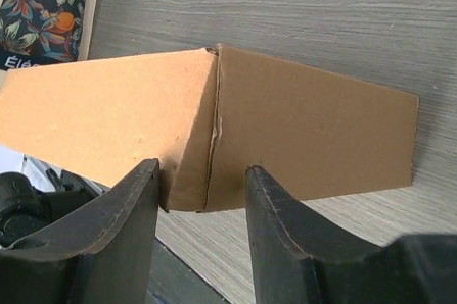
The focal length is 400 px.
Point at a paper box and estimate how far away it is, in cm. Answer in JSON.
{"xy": [224, 110], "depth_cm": 14.4}
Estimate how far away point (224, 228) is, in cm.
38.7
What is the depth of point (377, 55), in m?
0.28
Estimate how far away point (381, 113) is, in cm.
22.4
